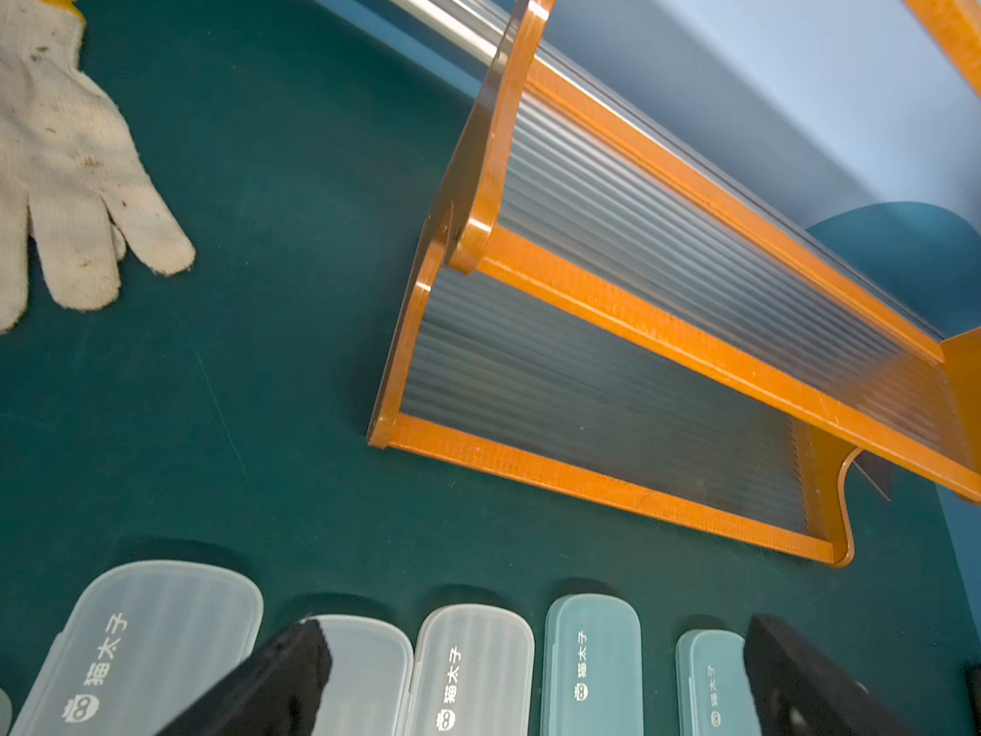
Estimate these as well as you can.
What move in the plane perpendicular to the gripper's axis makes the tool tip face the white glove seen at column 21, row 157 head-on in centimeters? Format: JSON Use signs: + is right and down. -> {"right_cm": -27.4, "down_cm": -8.1}
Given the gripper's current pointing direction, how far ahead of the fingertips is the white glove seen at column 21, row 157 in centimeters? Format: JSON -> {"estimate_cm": 19.6}
